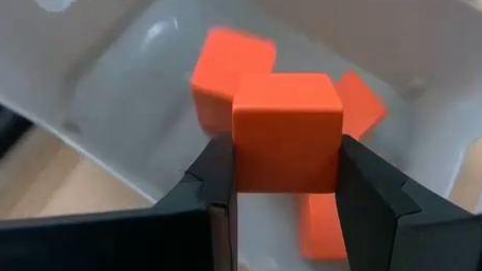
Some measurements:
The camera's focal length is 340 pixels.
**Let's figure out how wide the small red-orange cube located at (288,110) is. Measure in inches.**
Around 1.1 inches

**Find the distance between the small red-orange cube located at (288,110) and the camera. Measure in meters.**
Around 0.090 meters

